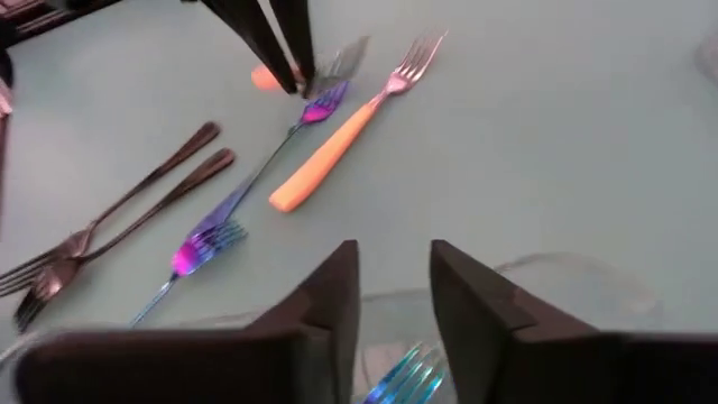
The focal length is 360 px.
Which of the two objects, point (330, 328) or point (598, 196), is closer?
point (330, 328)

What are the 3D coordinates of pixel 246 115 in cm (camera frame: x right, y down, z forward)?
(-10.0, -7.9, 33.0)

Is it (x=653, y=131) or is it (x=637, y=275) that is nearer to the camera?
(x=637, y=275)

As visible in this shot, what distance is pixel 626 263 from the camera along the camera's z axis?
0.218 metres

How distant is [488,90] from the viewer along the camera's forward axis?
0.967 ft

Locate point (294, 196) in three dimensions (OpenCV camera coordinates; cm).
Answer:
(-4.6, -0.4, 26.7)

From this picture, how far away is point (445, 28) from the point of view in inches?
13.20

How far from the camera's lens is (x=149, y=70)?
0.386 metres

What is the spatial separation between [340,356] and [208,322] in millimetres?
214

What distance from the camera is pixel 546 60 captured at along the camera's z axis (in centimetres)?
29.8

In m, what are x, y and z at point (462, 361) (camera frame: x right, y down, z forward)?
(0.024, 0.036, 0.081)

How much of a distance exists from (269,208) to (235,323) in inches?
3.41

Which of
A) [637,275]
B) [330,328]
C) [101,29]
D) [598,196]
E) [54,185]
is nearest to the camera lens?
[330,328]

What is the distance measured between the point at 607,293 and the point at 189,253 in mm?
273

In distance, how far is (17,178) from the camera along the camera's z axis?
344mm

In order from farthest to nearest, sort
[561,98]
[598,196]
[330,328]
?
1. [561,98]
2. [598,196]
3. [330,328]

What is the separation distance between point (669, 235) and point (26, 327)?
17.58 inches

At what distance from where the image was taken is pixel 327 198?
0.276 meters

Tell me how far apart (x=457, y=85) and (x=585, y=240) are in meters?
0.154

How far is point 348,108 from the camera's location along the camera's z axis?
31.2 cm

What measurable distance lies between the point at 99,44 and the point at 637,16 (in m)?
0.557

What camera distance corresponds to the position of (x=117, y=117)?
1.181ft

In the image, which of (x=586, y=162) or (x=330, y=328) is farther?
(x=586, y=162)
